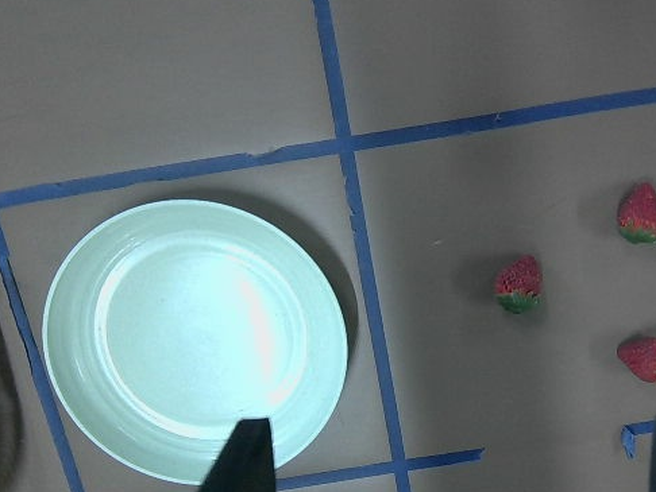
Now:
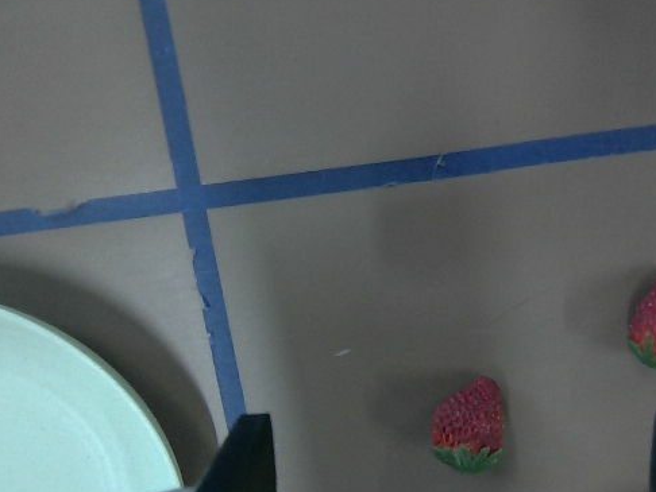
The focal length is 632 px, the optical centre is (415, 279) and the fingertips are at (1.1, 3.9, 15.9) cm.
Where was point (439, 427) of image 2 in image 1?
[501, 283]
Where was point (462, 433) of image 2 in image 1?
[516, 284]
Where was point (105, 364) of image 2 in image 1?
[298, 247]
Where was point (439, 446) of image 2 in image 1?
[501, 293]
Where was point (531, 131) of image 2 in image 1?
[553, 96]
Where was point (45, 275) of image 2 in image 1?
[253, 195]
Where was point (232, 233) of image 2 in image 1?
[369, 167]
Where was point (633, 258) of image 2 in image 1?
[619, 176]
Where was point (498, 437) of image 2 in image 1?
[538, 288]
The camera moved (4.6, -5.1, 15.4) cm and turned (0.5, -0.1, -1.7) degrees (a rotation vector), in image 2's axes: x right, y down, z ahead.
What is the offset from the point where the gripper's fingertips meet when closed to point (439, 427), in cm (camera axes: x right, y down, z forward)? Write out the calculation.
In image 1: (501, 283)
Lens distortion: small
With the camera's turn undone = (501, 283) rotated by (-0.5, 0.1, 1.7) degrees = (502, 291)
Shift in y = 291 - 427 = -136 px
Pixels from centre = 291 - 279 = 12 px
Depth = (focal length * move down - pixels from centre * move ahead) / shift = (632 * (-5.1) - 12 * 15.4) / (-136) = (-3223.2 - 184.8) / (-136) = -3408 / (-136) = 25.1 cm
Right of the camera = (x - centre x) * depth / focal length = (439 - 415) * 25.1 / 632 = 1.0 cm
Down from the camera = (y - centre y) * depth / focal length = (427 - 279) * 25.1 / 632 = 5.9 cm
From the fingertips = (right, down, depth) - fingertips = (1.0, 5.9, 25.1) - (1.1, 3.9, 15.9) = (-0.1, 2.0, 9.2) cm
If I closed now, would that point be between the fingertips? no
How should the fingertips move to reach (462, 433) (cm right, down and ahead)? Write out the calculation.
In image 1: (516, 284)
Lens distortion: small
With the camera's turn undone = (516, 284) rotated by (-0.5, 0.1, 1.7) degrees = (517, 293)
Shift in y = 293 - 433 = -140 px
Pixels from centre = 293 - 279 = 14 px
Depth = (focal length * move down - pixels from centre * move ahead) / shift = (632 * (-5.1) - 14 * 15.4) / (-140) = (-3223.2 - 215.6) / (-140) = -3438.8 / (-140) = 24.6 cm
Right of the camera = (x - centre x) * depth / focal length = (462 - 415) * 24.6 / 632 = 1.8 cm
Down from the camera = (y - centre y) * depth / focal length = (433 - 279) * 24.6 / 632 = 6.0 cm
From the fingertips = (right, down, depth) - fingertips = (1.8, 6.0, 24.6) - (1.1, 3.9, 15.9) = (0.7, 2.1, 8.7) cm
If I closed now, would that point be between the fingertips? no
